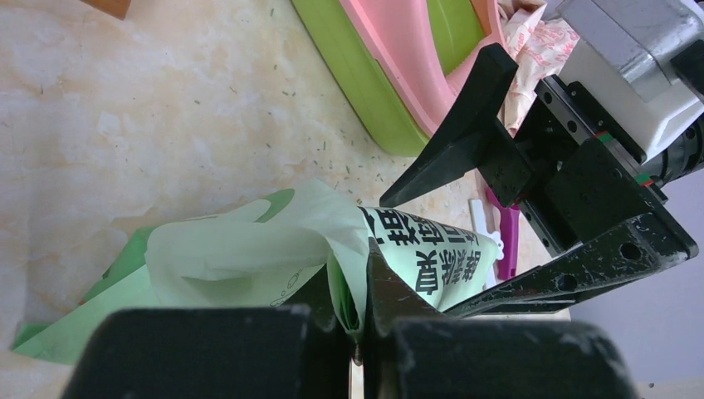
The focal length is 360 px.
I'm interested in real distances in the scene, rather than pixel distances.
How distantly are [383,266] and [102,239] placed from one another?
223mm

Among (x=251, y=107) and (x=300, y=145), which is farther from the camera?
(x=300, y=145)

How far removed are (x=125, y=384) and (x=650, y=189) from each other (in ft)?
0.631

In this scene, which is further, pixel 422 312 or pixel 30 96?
pixel 30 96

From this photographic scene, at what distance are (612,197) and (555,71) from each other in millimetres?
626

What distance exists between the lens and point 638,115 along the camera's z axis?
14.6cm

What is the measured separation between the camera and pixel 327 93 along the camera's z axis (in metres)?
0.407

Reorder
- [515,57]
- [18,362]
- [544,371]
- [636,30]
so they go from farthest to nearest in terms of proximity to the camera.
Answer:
[515,57], [18,362], [636,30], [544,371]

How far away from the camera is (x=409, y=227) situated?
19.7 centimetres

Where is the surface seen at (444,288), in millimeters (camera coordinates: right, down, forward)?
(52, 54, 215)

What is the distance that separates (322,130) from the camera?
0.390 meters

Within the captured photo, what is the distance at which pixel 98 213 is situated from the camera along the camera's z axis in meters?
0.241

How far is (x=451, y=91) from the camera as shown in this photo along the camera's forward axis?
369 mm

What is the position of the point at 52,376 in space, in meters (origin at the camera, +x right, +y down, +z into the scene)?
(-0.181, 0.105, 0.211)

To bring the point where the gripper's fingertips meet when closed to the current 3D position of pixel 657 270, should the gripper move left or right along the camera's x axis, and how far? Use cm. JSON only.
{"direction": "right", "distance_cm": 11.6}

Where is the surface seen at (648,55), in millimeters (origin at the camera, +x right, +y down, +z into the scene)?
(94, -46, 114)

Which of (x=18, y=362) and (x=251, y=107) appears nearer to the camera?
(x=18, y=362)

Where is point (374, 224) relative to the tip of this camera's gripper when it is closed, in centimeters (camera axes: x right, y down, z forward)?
(0.8, -0.7, 2.6)

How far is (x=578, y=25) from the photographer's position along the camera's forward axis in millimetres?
129

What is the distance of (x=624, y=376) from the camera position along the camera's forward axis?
3.0 cm

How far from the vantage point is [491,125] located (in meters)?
0.219

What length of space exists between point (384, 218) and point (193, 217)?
0.572 feet

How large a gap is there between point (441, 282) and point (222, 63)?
27.1 centimetres

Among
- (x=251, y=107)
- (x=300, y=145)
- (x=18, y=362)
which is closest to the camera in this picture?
(x=18, y=362)

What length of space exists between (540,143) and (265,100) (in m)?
0.251

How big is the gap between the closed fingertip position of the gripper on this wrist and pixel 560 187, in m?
0.117

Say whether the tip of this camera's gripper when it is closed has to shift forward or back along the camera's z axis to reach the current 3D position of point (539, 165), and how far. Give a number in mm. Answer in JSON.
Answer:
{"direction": "forward", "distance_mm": 59}
